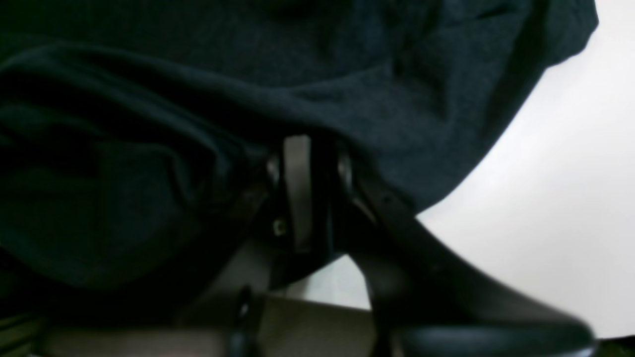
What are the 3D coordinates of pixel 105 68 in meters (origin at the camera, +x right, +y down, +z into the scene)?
(-0.088, -0.046, 0.112)

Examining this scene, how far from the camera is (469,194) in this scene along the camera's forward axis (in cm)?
12.4

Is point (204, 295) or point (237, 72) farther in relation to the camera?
point (237, 72)

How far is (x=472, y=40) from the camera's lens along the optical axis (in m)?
0.123

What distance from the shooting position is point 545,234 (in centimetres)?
12.5

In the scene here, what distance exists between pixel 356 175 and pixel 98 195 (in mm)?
105

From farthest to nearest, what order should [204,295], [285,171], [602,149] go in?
[602,149]
[285,171]
[204,295]

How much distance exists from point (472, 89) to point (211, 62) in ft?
0.387

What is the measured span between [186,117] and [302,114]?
0.050 meters

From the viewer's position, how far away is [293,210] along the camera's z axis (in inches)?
3.81

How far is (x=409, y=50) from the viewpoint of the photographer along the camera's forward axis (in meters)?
0.125

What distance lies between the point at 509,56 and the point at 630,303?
13.0 centimetres

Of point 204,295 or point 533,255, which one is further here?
point 533,255

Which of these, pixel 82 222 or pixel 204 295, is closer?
pixel 204 295

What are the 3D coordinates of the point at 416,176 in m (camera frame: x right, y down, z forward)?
(0.042, -0.001, 0.117)

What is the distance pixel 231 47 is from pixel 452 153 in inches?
4.30

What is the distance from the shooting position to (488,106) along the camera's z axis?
0.404 feet

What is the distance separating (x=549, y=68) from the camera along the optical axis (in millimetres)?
134

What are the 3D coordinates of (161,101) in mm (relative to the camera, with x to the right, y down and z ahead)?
(-66, -32, 114)

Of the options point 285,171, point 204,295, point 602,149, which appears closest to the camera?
point 204,295

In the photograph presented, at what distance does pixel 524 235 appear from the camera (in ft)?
0.409

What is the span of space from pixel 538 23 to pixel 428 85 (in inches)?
2.39

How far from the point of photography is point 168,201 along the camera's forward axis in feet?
0.367
